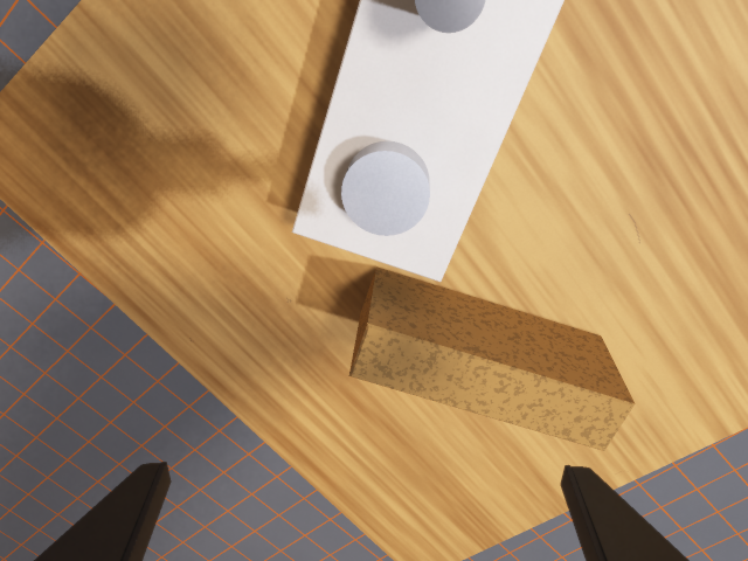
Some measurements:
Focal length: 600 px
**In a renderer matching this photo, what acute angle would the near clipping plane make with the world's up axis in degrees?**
approximately 63°

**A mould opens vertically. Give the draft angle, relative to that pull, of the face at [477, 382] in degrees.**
approximately 90°

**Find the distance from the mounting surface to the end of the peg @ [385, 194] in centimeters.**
approximately 1.2 centimeters

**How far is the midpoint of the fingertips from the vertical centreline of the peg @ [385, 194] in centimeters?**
approximately 2.0 centimeters

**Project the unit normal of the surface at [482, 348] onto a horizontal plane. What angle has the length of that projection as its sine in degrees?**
approximately 90°

